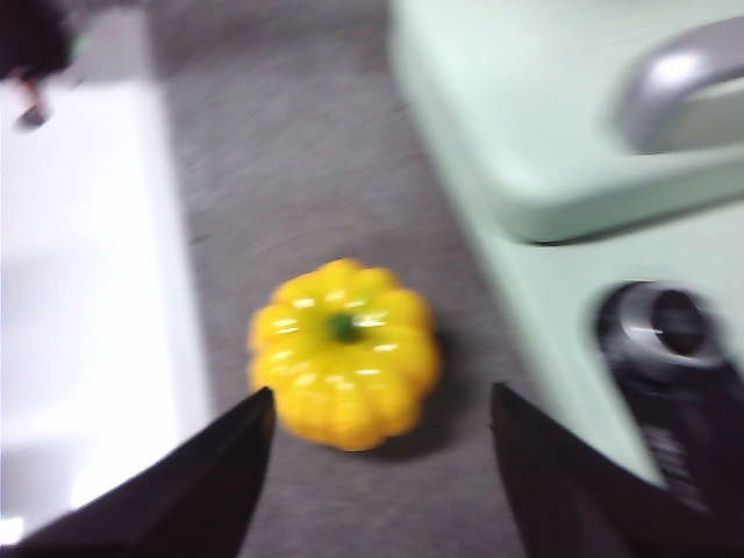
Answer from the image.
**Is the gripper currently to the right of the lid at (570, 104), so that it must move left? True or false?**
false

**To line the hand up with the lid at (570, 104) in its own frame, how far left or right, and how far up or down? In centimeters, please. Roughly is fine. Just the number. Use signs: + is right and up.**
[8, 6]

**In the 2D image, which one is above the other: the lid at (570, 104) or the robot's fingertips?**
the lid at (570, 104)

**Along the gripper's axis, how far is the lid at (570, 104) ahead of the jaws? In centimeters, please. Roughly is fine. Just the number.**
12

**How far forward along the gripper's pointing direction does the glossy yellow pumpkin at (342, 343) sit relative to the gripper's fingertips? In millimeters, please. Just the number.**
87

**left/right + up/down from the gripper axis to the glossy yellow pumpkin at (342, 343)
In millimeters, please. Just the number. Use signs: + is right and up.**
[-17, -32]

